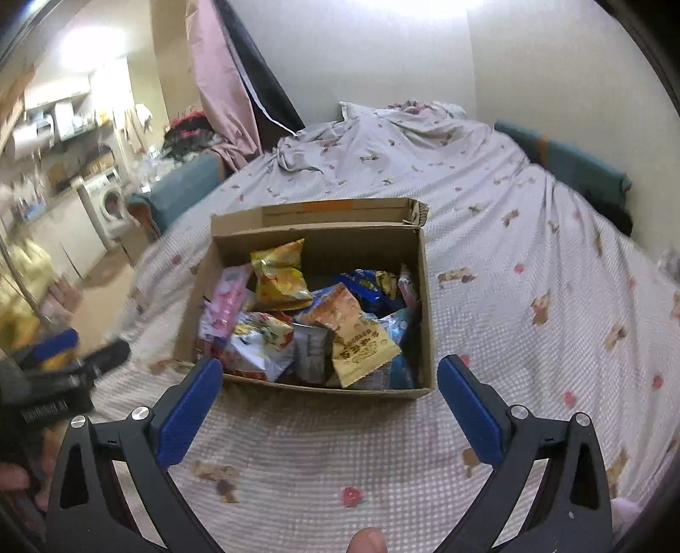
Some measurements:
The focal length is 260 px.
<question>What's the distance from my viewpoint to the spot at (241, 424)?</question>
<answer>0.267 meters</answer>
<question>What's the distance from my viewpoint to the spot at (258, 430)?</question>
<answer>0.261 meters</answer>
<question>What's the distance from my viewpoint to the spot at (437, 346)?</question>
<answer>0.321 meters</answer>
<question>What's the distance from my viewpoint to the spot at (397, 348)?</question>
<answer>0.220 meters</answer>
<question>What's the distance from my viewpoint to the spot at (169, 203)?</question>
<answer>0.536 meters</answer>
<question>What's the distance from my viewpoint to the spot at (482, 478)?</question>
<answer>0.176 meters</answer>
